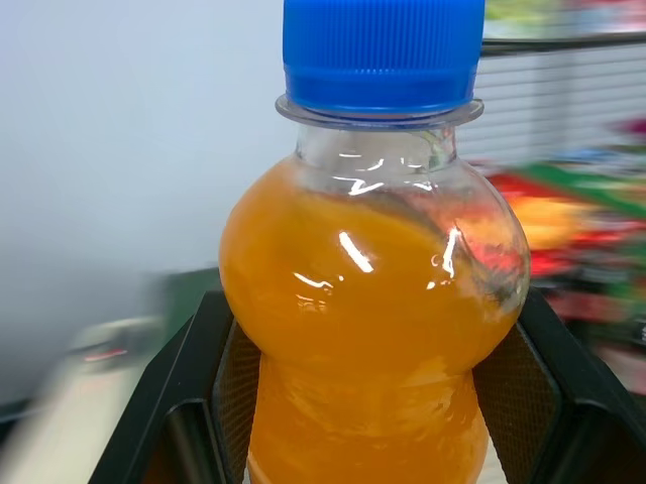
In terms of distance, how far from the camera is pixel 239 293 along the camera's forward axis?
67mm

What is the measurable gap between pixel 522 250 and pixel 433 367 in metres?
0.03

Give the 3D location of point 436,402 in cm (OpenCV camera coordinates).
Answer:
(2.1, 3.0, 7.4)

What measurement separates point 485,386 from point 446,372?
0.02 metres

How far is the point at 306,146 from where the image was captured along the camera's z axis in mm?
68

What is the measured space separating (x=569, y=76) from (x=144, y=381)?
36.91 inches

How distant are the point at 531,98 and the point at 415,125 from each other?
33.84 inches

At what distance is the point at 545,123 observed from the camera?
2.642 ft

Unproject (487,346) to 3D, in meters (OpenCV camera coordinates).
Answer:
(0.028, 0.018, 0.067)

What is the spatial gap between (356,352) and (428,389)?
0.02 meters

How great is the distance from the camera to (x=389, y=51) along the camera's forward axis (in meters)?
0.06

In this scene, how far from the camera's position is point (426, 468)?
0.270ft

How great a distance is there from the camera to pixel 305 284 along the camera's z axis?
6.2cm

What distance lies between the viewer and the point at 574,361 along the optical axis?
0.206ft

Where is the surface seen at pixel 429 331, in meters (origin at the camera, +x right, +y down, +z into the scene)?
(0.017, 0.014, 0.063)

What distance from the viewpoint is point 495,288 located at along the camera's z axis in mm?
66

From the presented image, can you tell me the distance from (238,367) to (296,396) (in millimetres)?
14

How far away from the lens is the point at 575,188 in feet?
1.11
